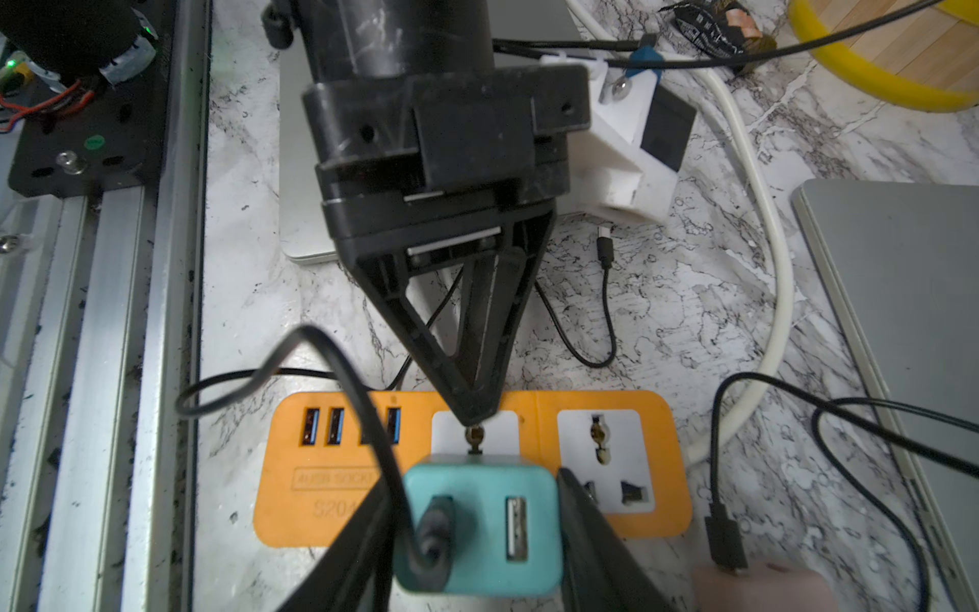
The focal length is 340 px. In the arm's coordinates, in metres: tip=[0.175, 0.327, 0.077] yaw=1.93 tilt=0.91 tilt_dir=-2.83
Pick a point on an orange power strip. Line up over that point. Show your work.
Orange power strip: pixel (276, 478)
Where the gripper would land: (481, 494)
Error right in the image ≈ -0.071 m
Error up in the image ≈ 0.003 m
Image right, in the arm's axes = (cos(yaw), sin(yaw)) = (cos(1.93), sin(1.93)) = (-0.352, 0.936)
Image up, in the arm's axes = (-sin(yaw), cos(yaw)) = (-0.936, -0.352)
Move = error right × image right + error up × image up = -0.071 × (-0.352, 0.936) + 0.003 × (-0.936, -0.352) = (0.022, -0.068) m
New position = tip + move = (0.175, 0.327) + (0.022, -0.068) = (0.197, 0.259) m
Length of the move = √(0.022² + (-0.068)²) = 0.071 m
Lined up already (within 0.02 m)? 0.071 ≥ 0.02, so no
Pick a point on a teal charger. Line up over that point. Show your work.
Teal charger: pixel (478, 524)
Where the gripper would land: (481, 494)
Error right in the image ≈ -0.002 m
Error up in the image ≈ -0.005 m
Image right, in the arm's axes = (cos(yaw), sin(yaw)) = (cos(1.93), sin(1.93)) = (-0.352, 0.936)
Image up, in the arm's axes = (-sin(yaw), cos(yaw)) = (-0.936, -0.352)
Move = error right × image right + error up × image up = -0.002 × (-0.352, 0.936) + (-0.005) × (-0.936, -0.352) = (0.005, 0.000) m
New position = tip + move = (0.175, 0.327) + (0.005, 0.000) = (0.180, 0.327) m
Length of the move = √(0.005² + 0.000²) = 0.005 m
Lined up already (within 0.02 m)? 0.005 < 0.02, so yes
